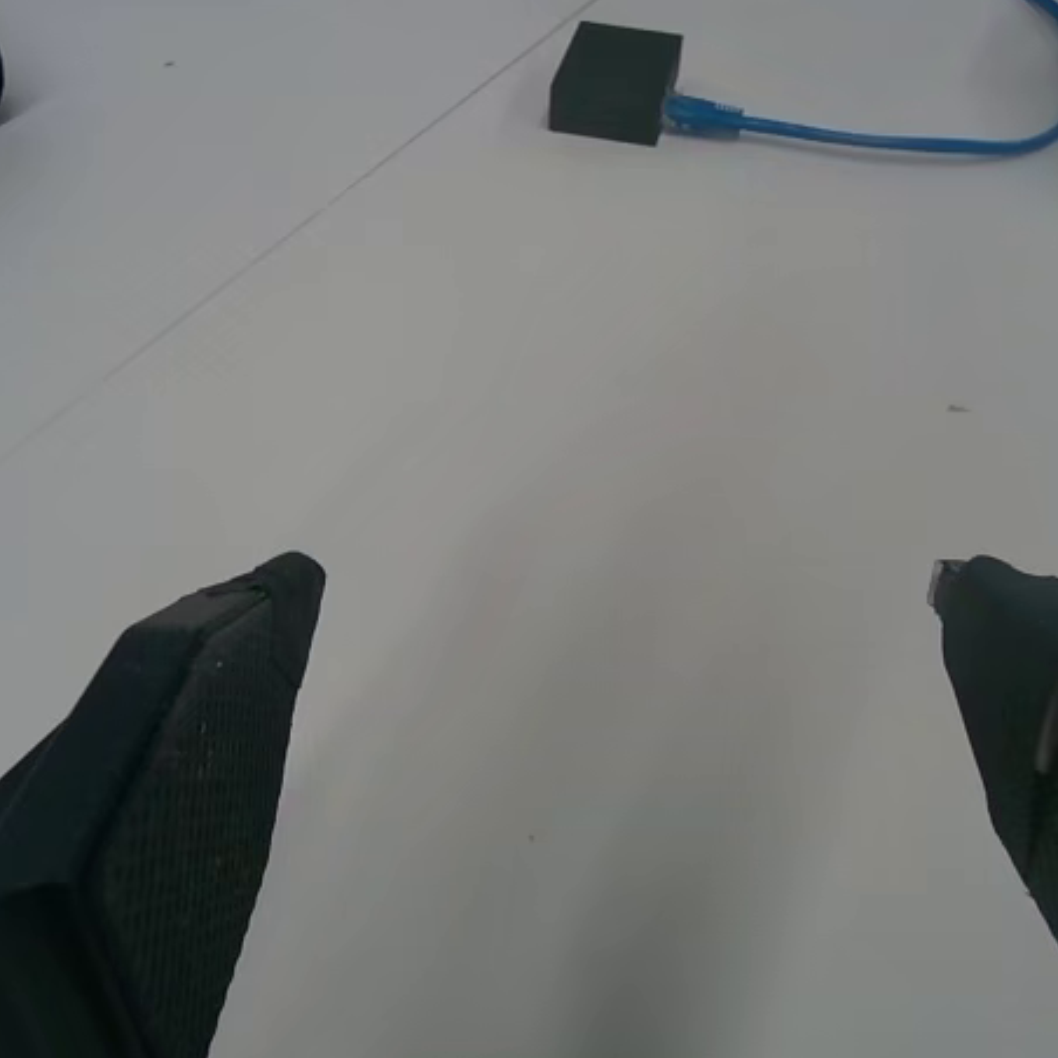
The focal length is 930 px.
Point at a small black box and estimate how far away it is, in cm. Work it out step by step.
Pixel: (612, 85)
Endpoints: (558, 75), (671, 91)
Size in pixels = √((671 − 558)² + (91 − 75)²) = 114 px
Actual size ≈ 4.0 cm
Depth = focal length × actual size / size in pixels = 930 × 4.0 / 114 = 32.6 cm
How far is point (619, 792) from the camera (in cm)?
18.9
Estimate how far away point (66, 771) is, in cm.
6.2
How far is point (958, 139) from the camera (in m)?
0.334
